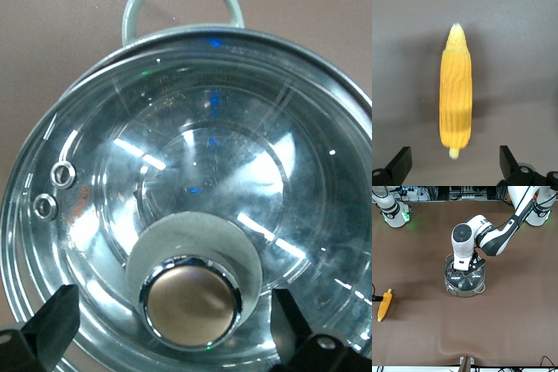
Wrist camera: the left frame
What does the coppery knob at pixel x=192, y=300 measure across, in mm?

37 mm

Range to the coppery knob at pixel x=192, y=300, in mm?

131 mm

